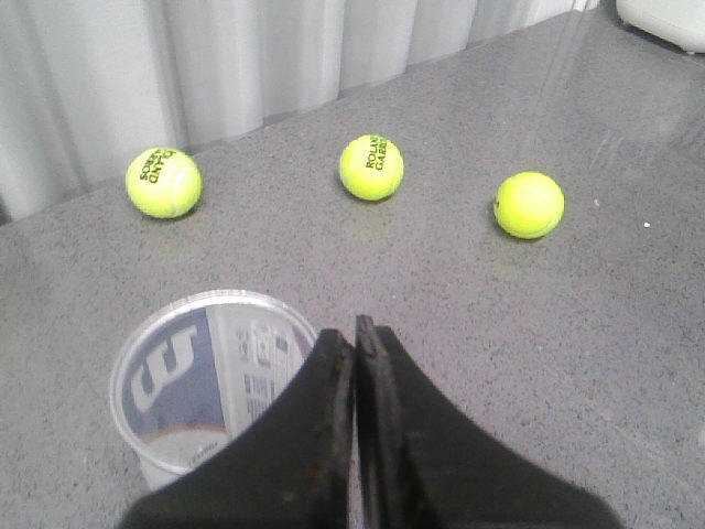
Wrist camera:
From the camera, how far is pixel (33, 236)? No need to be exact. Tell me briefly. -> Maybe 0.51 meters.
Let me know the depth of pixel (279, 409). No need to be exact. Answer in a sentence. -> It's about 0.08 meters away.
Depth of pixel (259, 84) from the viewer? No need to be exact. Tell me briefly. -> 0.63 meters or so.
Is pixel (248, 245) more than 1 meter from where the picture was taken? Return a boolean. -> False
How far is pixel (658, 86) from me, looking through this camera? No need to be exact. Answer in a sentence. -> That's 0.81 meters.
